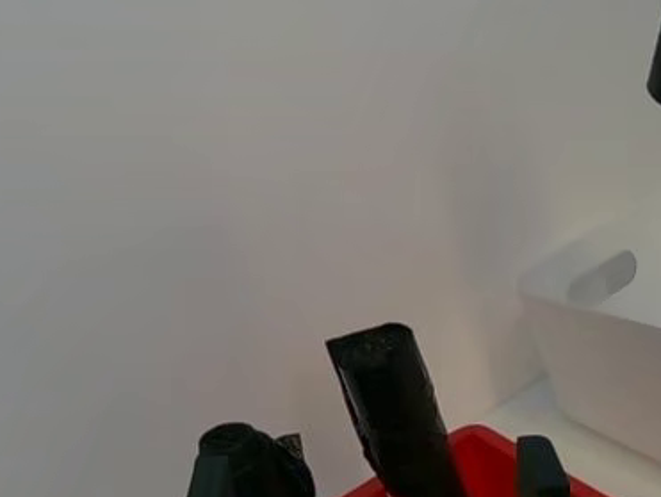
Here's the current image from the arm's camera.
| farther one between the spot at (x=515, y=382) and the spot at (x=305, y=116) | the spot at (x=515, y=382) |
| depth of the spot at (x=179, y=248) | 440 millimetres |
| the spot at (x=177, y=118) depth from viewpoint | 429 millimetres |
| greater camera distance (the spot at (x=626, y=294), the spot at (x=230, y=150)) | the spot at (x=626, y=294) |
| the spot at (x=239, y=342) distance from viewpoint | 466 millimetres |
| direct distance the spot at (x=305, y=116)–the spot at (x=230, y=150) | 56 millimetres |
